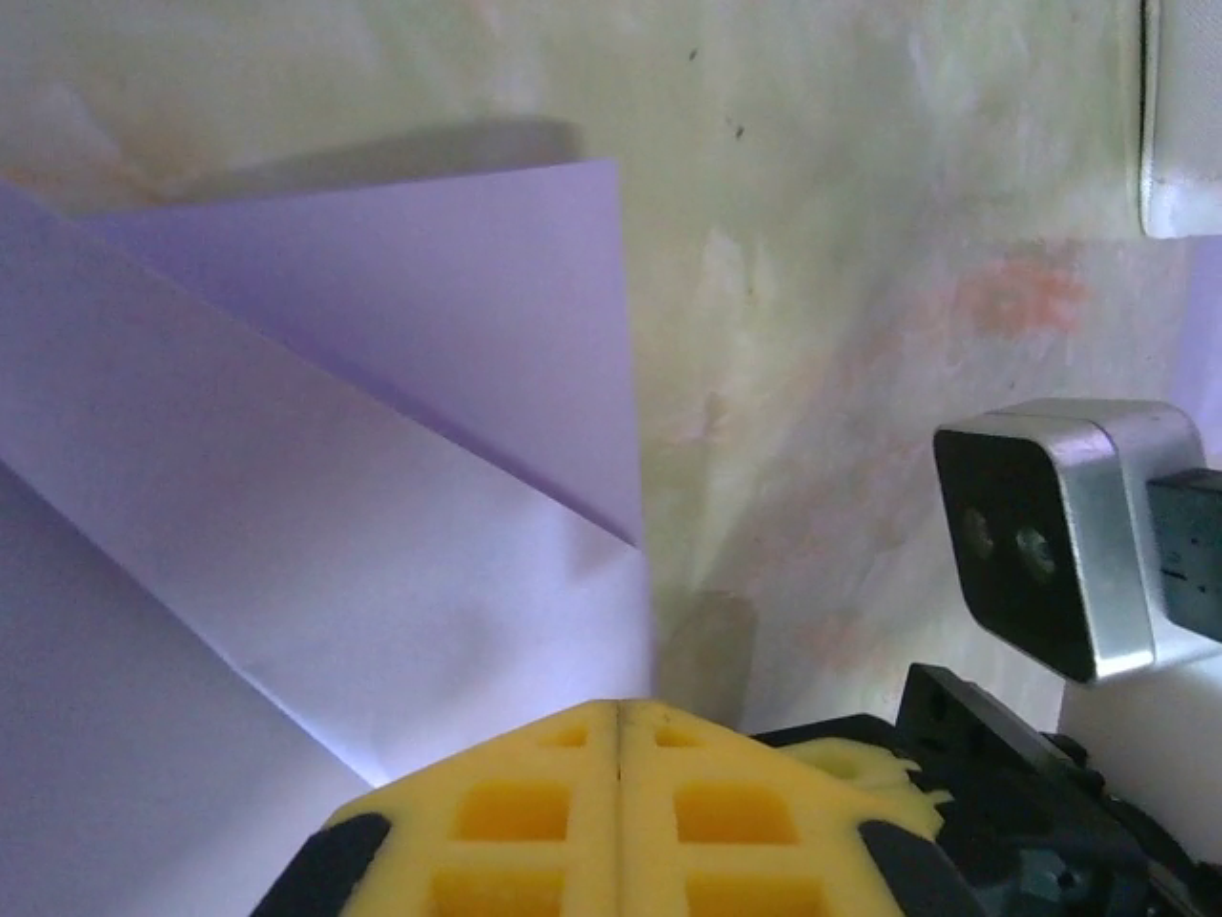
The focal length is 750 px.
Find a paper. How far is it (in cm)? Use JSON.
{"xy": [405, 593], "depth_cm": 9.7}
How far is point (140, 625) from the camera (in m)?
0.077
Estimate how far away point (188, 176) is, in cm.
7.3
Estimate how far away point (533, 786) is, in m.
0.071
